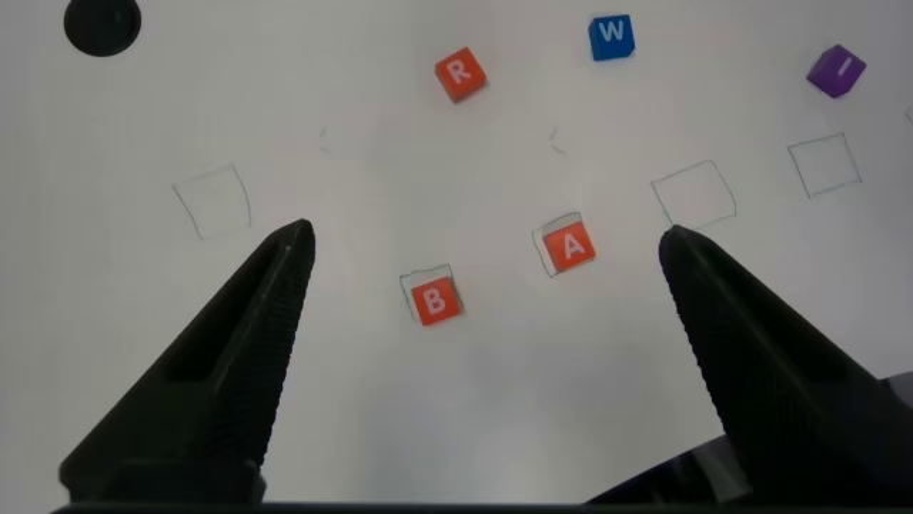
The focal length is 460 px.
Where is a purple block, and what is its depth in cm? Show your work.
Position in the image: (838, 69)
Edge pixels: (819, 58), (853, 84)
Apparent size = √((853 − 819)² + (84 − 58)²) = 43 px
Real size ≈ 3.4 cm
Depth = focal length × real size ÷ apparent size = 460 × 3.4 ÷ 43 = 36.4 cm
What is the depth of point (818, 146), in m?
0.38
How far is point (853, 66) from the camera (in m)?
0.37
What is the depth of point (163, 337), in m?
0.35
